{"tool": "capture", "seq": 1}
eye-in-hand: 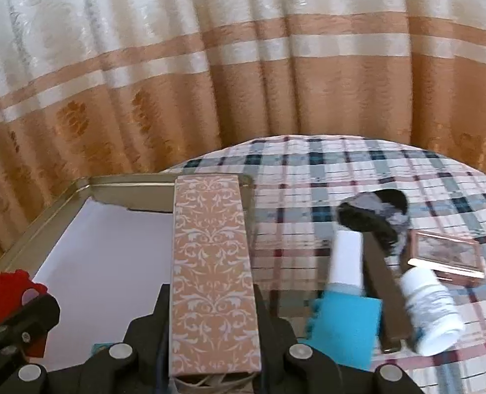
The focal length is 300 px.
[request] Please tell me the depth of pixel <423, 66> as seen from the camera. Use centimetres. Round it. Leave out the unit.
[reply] 40
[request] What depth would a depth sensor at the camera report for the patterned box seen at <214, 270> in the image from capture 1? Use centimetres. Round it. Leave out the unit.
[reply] 9
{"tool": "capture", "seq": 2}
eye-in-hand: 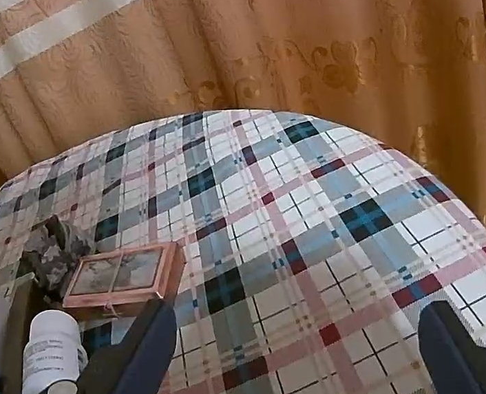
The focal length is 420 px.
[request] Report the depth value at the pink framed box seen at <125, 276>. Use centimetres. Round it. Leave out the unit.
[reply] 23
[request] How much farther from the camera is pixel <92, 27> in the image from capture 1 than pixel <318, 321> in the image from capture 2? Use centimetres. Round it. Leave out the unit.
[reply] 23
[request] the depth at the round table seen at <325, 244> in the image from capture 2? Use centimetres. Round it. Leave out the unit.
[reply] 21
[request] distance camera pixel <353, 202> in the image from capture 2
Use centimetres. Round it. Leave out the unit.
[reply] 23
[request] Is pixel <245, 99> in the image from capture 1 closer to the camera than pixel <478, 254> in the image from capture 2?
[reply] no
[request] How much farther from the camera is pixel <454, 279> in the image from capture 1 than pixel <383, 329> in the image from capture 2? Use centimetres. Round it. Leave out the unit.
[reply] 3
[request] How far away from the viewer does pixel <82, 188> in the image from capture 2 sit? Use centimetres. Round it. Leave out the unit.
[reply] 38
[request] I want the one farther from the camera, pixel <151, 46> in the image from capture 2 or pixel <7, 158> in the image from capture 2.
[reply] pixel <7, 158> in the image from capture 2
